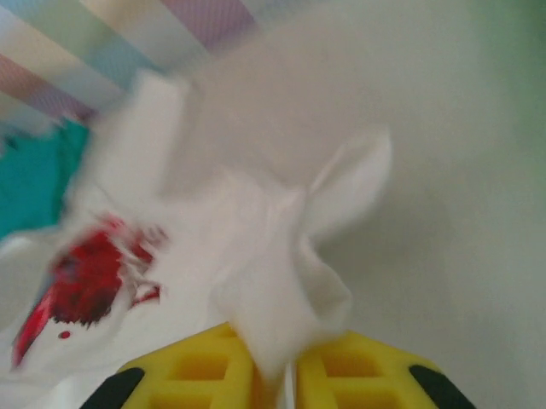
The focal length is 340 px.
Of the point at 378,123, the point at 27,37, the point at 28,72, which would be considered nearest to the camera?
the point at 378,123

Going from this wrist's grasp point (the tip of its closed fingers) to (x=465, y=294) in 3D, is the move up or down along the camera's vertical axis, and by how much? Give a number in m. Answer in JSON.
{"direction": "down", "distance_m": 0.026}

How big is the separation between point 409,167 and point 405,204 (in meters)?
0.033

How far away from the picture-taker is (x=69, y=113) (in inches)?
24.51

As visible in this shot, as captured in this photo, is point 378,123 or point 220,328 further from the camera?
point 378,123

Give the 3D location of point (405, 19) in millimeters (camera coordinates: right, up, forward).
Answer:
(132, 180, 320)

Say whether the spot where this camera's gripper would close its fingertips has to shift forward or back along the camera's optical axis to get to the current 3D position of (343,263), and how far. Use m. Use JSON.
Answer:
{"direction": "forward", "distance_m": 0.188}

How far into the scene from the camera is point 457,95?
0.894 feet

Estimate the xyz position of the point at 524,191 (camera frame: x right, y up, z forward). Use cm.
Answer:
(17.6, 1.0, 22.9)

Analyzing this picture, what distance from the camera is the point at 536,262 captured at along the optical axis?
0.703ft

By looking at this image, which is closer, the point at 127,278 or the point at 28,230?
the point at 127,278

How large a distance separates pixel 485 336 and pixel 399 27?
278 mm

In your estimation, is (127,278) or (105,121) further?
(105,121)

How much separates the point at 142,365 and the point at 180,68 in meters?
0.512

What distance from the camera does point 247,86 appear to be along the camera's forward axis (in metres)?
0.410

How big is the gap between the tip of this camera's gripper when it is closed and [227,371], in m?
0.032

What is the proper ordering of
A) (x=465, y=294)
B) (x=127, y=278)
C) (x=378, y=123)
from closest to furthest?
1. (x=465, y=294)
2. (x=378, y=123)
3. (x=127, y=278)

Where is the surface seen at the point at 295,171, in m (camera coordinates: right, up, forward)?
(0.026, 0.034, 0.335)

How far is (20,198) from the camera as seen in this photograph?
580 millimetres

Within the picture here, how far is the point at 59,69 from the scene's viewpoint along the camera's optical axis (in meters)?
0.526

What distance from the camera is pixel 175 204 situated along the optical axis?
1.284 ft

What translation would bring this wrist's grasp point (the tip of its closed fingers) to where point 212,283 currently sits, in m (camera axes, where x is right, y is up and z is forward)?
(-0.056, -0.040, 0.232)

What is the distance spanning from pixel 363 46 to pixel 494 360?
0.959ft

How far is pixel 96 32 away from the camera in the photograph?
0.469 meters

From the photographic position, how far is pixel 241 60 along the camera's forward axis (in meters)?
0.431

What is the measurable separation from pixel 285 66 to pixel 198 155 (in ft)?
0.488

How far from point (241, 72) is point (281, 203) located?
0.204 metres
